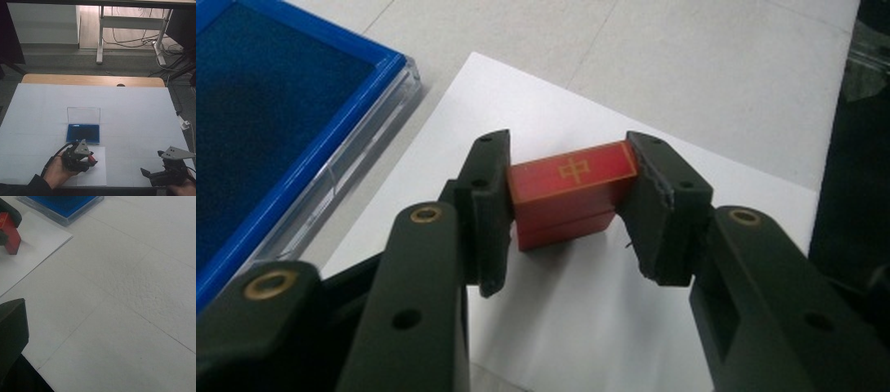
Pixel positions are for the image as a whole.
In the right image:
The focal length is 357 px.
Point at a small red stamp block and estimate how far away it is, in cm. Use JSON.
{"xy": [572, 191], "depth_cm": 8.1}
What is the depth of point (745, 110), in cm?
15.1
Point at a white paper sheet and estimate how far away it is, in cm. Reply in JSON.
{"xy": [590, 325], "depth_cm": 11.6}
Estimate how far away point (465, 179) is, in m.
0.078
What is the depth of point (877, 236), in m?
0.133
